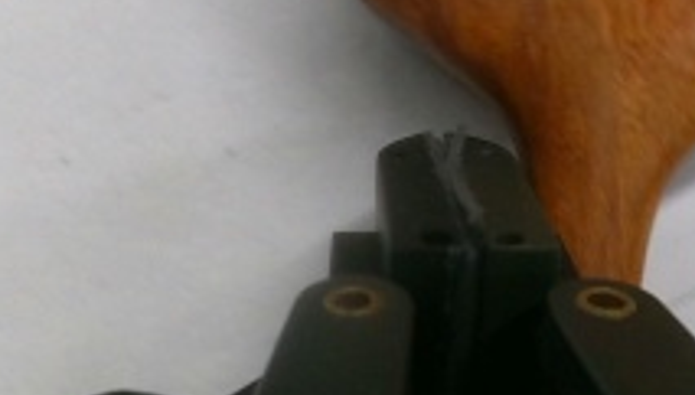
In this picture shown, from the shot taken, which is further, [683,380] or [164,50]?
[164,50]

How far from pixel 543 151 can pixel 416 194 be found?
0.058 feet

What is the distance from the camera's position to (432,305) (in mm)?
84

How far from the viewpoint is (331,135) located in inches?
4.62

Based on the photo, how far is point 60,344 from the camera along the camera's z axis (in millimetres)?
111

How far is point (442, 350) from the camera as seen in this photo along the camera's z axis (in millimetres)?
85

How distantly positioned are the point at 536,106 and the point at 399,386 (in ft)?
0.141

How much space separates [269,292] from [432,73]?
4.5cm

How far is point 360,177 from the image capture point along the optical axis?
0.383 feet

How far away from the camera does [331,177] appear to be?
11.6 centimetres

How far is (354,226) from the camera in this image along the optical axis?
11.5 cm

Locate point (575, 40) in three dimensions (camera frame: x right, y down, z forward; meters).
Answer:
(0.028, -0.019, 0.087)

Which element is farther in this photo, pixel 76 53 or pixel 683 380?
pixel 76 53

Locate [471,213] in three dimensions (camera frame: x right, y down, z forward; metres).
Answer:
(0.015, 0.002, 0.087)

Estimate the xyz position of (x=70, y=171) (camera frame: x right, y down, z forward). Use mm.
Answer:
(-43, -4, 114)

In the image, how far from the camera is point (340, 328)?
0.074 metres

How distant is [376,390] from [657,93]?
54 millimetres

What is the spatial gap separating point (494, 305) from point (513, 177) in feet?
0.067

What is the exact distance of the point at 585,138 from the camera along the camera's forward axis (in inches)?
3.56
